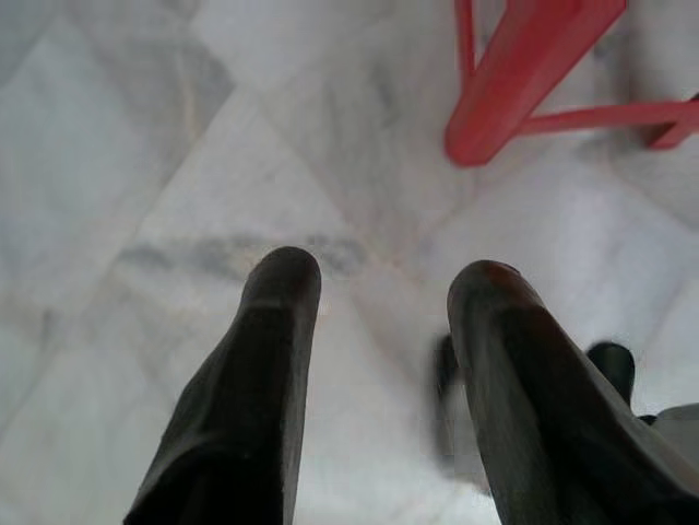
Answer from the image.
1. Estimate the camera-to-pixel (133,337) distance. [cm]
That's 68.5 cm.
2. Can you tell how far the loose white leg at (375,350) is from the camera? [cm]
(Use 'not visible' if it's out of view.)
not visible
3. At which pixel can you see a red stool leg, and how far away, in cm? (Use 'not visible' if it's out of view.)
(523,77), 39.0 cm
